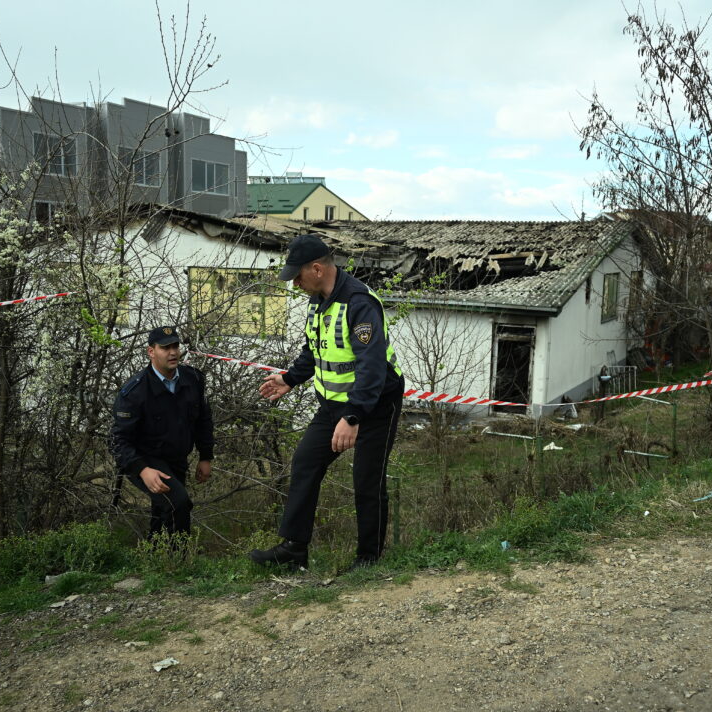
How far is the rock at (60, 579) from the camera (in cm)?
425.0
